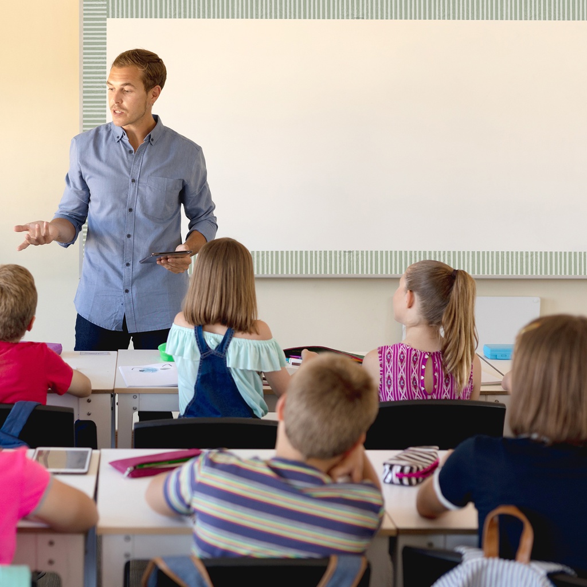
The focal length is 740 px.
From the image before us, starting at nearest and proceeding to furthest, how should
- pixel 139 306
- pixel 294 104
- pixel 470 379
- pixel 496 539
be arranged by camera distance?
pixel 496 539 < pixel 470 379 < pixel 139 306 < pixel 294 104

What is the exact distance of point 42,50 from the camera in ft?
13.9

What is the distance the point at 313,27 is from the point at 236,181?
98 cm

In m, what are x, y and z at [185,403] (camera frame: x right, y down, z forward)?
(-0.35, 0.35, 2.38)

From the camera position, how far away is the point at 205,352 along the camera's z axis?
228cm

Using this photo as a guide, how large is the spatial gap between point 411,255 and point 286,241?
0.76 m

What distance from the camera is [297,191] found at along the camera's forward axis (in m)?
4.39

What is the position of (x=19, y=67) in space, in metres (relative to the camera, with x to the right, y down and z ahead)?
(-1.57, -1.29, 4.24)

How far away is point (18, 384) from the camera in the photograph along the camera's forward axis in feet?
7.25

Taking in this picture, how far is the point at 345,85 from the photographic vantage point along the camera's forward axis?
170 inches

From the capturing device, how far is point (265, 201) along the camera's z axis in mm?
4383

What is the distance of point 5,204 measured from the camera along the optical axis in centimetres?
435

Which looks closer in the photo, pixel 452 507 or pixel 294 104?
pixel 452 507

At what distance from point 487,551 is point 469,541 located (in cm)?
28

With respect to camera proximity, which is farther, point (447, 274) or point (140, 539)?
point (447, 274)

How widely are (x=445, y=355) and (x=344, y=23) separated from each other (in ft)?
8.47

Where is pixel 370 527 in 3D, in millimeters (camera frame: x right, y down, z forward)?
(134, 410, 1305)

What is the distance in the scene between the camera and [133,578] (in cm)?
251

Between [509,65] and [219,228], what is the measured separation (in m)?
1.97

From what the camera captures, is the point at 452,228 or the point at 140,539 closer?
the point at 140,539

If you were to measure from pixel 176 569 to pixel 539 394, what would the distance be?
0.70 m

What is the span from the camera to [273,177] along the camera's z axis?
437cm

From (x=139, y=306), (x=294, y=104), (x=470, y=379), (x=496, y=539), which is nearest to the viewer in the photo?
(x=496, y=539)
